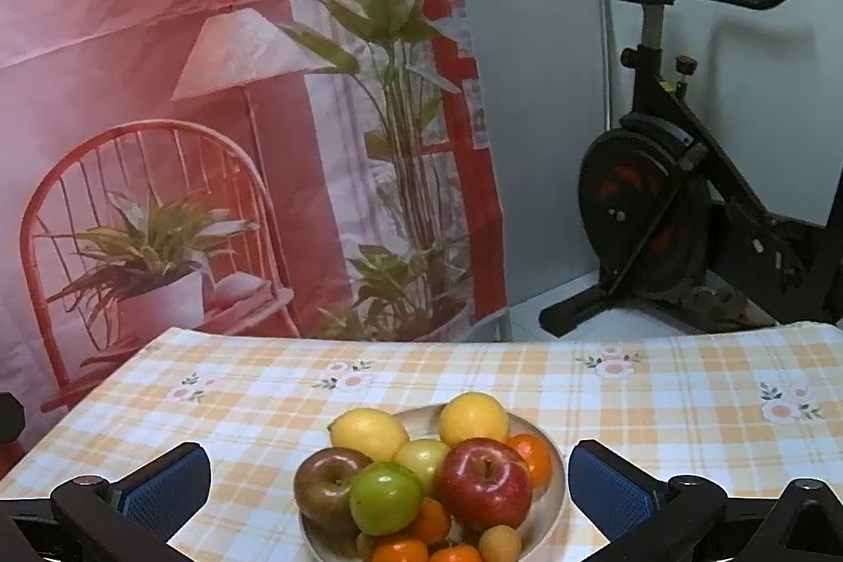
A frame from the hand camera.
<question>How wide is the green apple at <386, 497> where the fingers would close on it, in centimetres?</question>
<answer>4.7 centimetres</answer>
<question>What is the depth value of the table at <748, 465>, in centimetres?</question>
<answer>34.4 centimetres</answer>
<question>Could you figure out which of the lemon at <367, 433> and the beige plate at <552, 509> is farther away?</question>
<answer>The lemon</answer>
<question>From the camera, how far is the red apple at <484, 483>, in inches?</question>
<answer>13.1 inches</answer>
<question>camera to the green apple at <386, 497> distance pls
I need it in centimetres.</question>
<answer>31.7 centimetres</answer>
